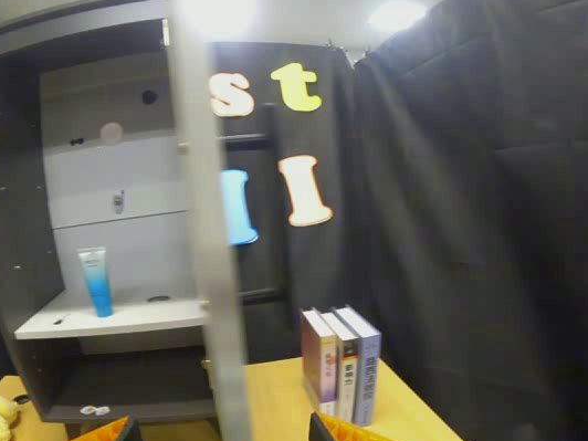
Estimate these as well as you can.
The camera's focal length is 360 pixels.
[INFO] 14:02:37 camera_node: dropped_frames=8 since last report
> Is the spot at pixel (428, 348) nearer the camera than the blue tube at (96, 280) is?
No.
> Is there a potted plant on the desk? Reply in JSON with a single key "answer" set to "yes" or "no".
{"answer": "no"}
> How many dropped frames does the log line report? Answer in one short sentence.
The log line reports 8 dropped frames.
> How far into the scene is the spot at pixel (455, 318), counting from the camera in cm? Roughly is fine.
93
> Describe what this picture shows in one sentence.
A robot's view of an open cabinet with a tube on its shelf, next to a wooden surface holding three upright books, with dark cloth hung behind and large coloured letters on it.
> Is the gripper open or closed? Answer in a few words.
It is open.
